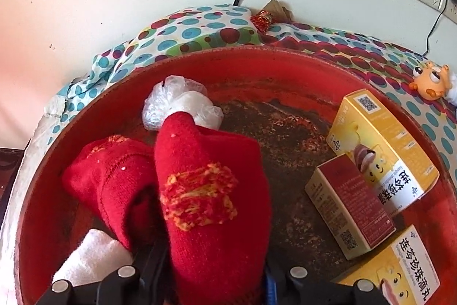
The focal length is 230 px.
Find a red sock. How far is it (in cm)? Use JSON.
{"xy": [214, 192], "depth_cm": 8.0}
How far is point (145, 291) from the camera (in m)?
0.069
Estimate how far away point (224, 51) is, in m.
0.191
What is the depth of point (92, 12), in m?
0.330
